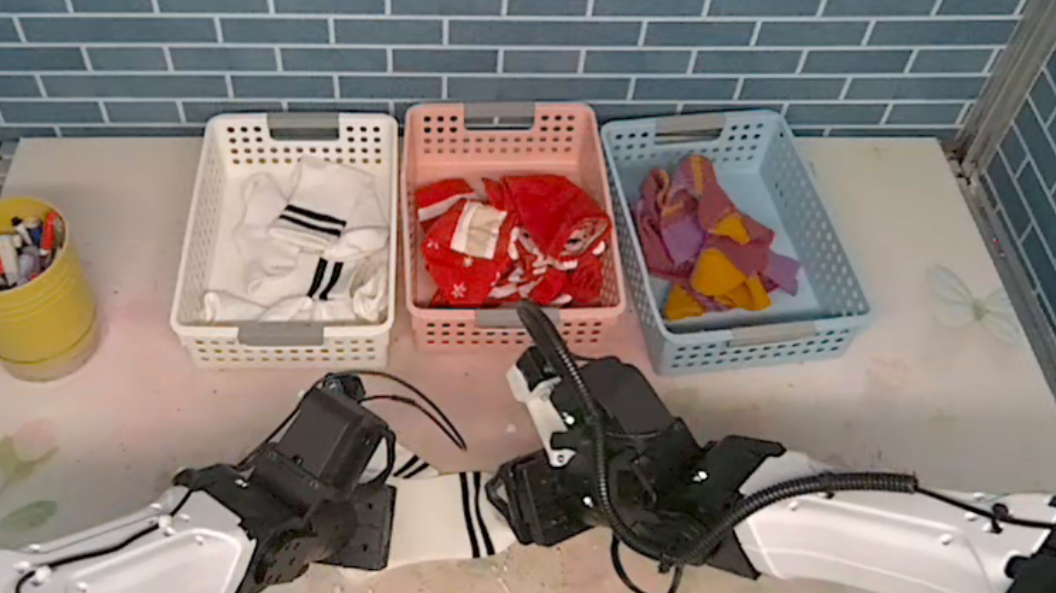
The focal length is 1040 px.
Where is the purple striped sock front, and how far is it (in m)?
(710, 257), 1.045 m
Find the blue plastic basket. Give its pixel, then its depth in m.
(752, 156), 1.197 m
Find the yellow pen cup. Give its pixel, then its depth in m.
(7, 261), 0.964 m
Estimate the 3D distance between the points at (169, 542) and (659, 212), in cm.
63.9
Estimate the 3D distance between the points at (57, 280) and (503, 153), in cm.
51.5
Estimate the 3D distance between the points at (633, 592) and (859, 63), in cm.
70.3
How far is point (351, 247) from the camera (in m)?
1.118
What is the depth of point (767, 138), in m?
1.179
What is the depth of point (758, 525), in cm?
61.1
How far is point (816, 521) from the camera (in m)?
0.583
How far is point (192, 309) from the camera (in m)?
1.047
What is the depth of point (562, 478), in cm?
79.3
